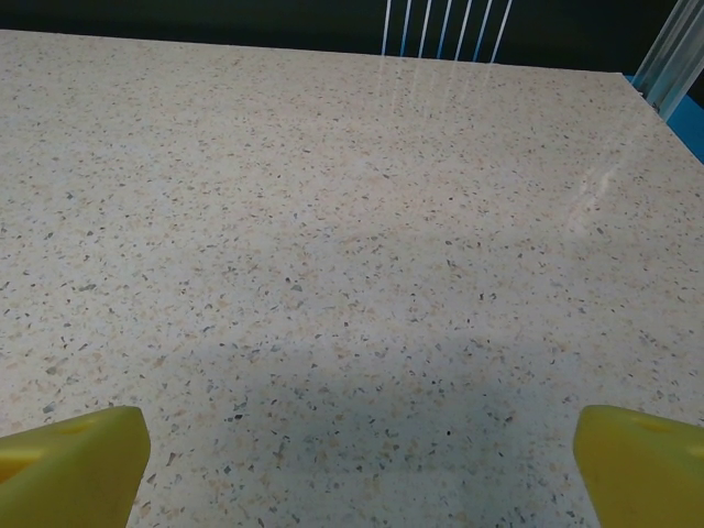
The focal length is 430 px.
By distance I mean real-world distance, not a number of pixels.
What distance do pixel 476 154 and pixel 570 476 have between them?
217 mm

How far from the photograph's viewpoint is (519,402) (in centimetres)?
18.7

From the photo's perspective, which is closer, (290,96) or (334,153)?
(334,153)

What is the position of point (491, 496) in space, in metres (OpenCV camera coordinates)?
(0.052, 0.086, 0.161)

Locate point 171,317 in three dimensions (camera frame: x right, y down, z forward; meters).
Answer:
(-0.085, 0.023, 0.201)

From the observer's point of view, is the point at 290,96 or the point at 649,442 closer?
the point at 649,442

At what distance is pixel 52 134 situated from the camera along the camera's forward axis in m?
0.287

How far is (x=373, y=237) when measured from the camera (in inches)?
9.69

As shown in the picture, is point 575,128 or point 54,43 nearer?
point 575,128

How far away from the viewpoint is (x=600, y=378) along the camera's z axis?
0.198m

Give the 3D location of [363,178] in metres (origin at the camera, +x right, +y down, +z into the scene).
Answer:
(0.006, -0.058, 0.281)

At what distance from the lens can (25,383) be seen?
0.175 metres

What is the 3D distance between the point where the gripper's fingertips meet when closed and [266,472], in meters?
0.086

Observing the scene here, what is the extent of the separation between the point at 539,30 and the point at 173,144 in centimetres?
36.0

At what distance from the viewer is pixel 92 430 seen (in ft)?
0.257

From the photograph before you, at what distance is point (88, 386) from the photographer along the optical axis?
176 mm

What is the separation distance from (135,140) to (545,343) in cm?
28.2

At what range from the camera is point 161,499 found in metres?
0.151

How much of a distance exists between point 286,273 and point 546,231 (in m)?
0.159

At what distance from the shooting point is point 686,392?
0.197m

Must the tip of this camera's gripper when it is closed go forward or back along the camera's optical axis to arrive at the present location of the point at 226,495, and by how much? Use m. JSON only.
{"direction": "forward", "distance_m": 0.061}

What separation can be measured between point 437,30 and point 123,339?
390mm

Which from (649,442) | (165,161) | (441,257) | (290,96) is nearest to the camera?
(649,442)

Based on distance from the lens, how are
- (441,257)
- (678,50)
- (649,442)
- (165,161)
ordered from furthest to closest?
(678,50) > (165,161) > (441,257) > (649,442)

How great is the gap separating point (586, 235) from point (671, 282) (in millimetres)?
51

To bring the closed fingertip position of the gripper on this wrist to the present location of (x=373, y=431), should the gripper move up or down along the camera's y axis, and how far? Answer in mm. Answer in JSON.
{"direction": "down", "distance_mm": 31}

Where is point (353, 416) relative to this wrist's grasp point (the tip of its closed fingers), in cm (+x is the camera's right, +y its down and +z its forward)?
(-0.1, 2.6, 8.4)
